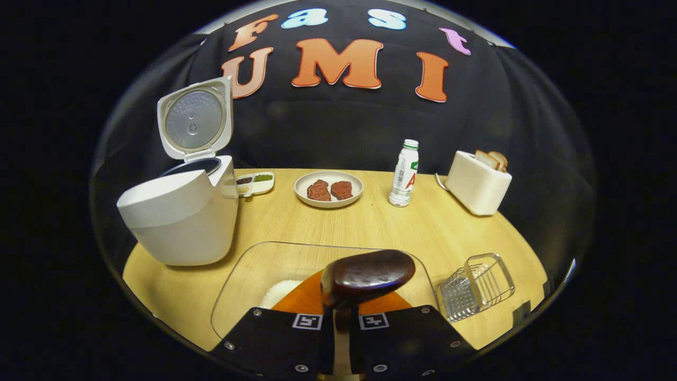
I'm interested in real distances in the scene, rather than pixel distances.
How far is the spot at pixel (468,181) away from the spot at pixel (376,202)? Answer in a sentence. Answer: The vector from the spot at pixel (468,181) to the spot at pixel (376,202) has a length of 31.1 cm.
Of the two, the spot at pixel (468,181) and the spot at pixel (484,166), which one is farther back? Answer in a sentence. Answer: Comparing the spot at pixel (484,166) and the spot at pixel (468,181), the more distant object is the spot at pixel (468,181).
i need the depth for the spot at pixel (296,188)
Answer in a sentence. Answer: Along the camera's viewing axis, the spot at pixel (296,188) is 50.8 cm out.
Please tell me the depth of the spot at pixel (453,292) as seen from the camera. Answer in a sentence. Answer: The estimated depth of the spot at pixel (453,292) from the camera is 17.0 cm.
